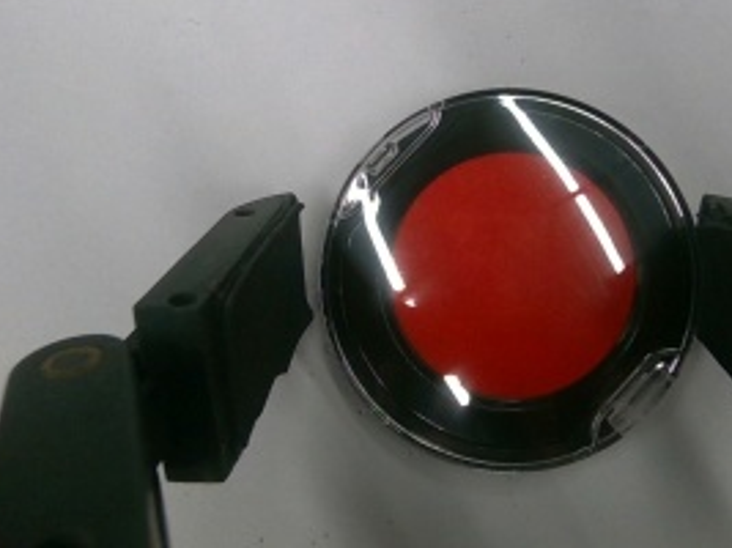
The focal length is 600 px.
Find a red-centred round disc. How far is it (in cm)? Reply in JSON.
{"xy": [508, 275], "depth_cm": 9.7}
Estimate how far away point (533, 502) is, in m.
0.103
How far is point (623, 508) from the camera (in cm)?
10.3
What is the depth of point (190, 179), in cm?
10.6
